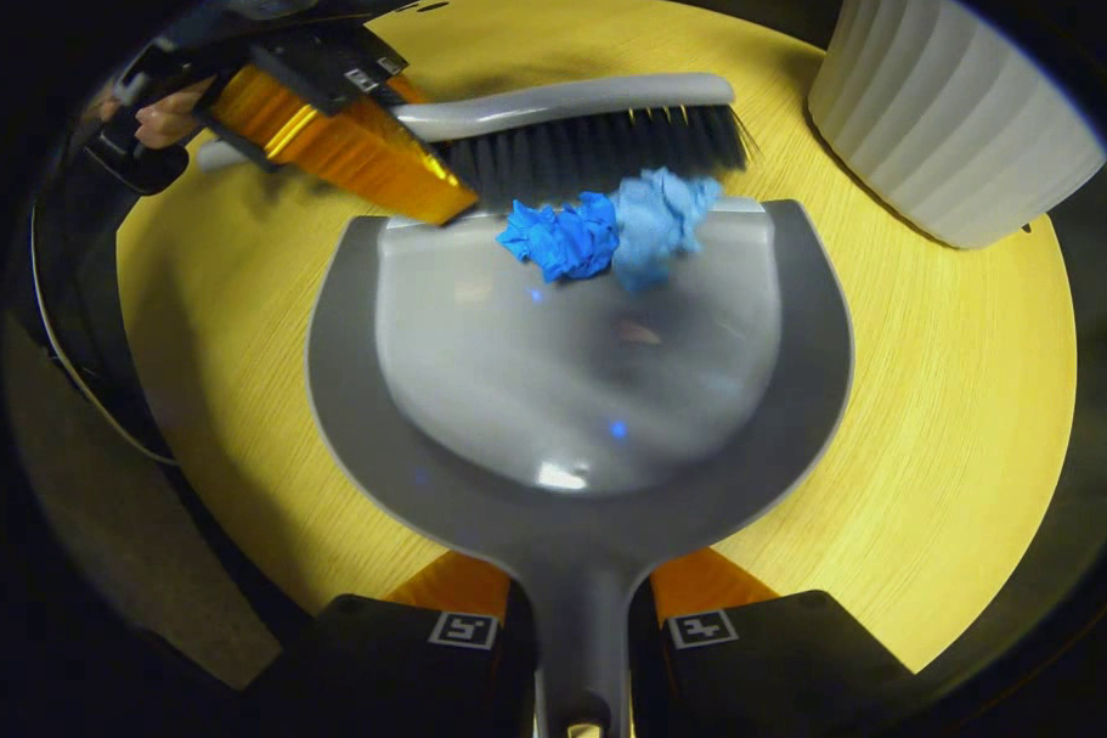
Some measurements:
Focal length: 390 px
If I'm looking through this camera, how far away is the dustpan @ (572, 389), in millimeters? 167
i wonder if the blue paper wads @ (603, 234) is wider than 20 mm yes
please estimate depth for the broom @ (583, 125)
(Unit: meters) 0.150
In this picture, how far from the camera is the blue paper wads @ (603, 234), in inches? 6.6
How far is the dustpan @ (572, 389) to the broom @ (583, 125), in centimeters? 13.6
